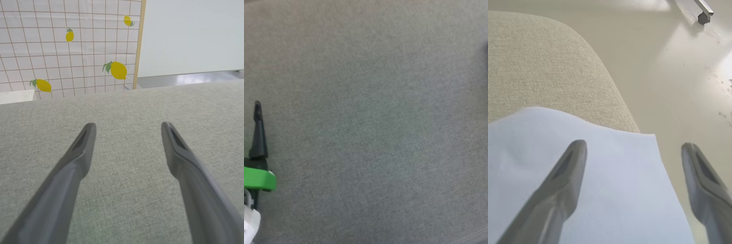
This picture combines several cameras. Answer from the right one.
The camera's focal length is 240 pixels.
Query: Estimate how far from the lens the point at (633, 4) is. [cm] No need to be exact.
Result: 114 cm
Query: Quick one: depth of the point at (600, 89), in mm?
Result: 292 mm
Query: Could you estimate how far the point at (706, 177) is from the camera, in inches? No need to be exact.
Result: 3 in
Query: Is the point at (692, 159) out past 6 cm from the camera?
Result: yes
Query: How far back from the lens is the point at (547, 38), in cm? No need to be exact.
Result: 31 cm
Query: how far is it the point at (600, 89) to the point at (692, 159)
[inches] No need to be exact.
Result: 8 in
